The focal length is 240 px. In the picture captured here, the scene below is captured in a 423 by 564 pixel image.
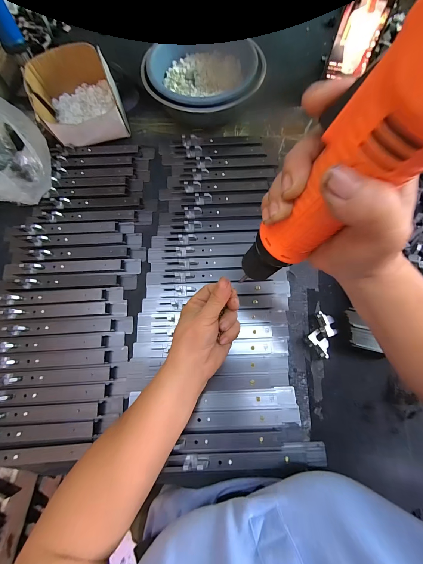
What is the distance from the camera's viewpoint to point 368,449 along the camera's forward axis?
11.92 inches

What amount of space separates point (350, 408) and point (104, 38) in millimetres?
885

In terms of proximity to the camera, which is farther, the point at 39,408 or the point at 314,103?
the point at 39,408

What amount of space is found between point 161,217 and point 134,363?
24.2 cm

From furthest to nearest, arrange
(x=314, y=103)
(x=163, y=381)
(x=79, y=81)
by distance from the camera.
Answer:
1. (x=79, y=81)
2. (x=163, y=381)
3. (x=314, y=103)

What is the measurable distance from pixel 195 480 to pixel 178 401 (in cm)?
13.6

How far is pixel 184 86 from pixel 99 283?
42.7 cm

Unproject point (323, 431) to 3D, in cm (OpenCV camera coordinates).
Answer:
(14.2, 19.0, 30.8)

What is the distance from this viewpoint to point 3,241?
0.411m

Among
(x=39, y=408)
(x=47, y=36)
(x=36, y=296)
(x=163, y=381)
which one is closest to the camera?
(x=163, y=381)

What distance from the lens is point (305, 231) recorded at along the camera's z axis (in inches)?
5.91

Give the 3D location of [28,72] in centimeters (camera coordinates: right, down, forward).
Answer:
(-31.7, -36.3, 42.0)

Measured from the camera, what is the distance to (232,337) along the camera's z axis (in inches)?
11.20

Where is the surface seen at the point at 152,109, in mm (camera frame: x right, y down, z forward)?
(-125, -367, 516)

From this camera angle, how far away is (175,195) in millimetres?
427

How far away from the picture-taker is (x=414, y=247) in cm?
36.6

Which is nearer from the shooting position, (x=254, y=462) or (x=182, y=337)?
(x=182, y=337)

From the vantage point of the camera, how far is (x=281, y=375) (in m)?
0.327

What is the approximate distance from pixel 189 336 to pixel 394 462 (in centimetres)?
30.2

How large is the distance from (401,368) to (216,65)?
2.007ft

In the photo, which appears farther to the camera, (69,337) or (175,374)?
(69,337)

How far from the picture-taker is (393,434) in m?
0.308

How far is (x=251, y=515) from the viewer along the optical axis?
8.13 inches
